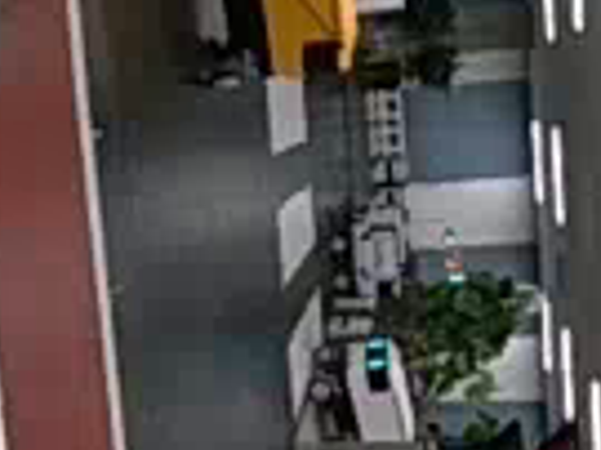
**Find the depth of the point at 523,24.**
Roughly 9.90 m.

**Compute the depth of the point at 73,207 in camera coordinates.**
Roughly 2.95 m.

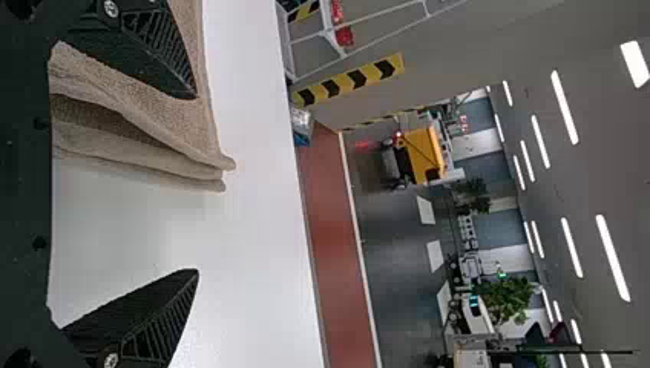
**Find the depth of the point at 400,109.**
Roughly 2.72 m.

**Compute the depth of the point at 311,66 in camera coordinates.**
Roughly 2.26 m.

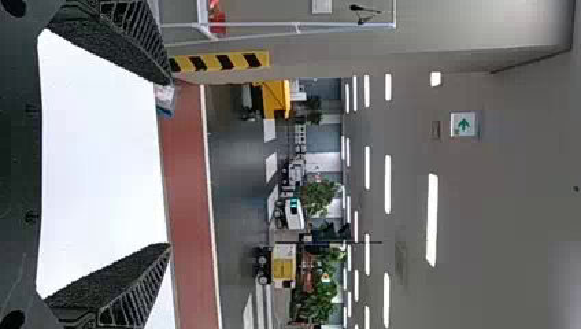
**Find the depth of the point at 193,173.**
Roughly 2.83 m.

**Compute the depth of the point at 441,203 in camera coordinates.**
Roughly 3.74 m.

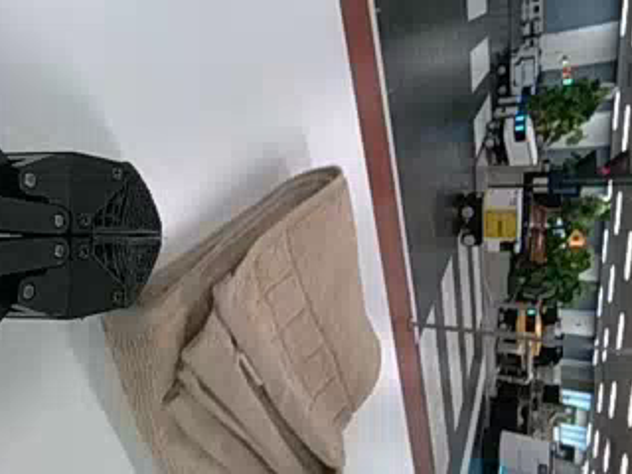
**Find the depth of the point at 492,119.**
Roughly 7.57 m.

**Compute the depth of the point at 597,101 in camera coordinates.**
Roughly 8.21 m.

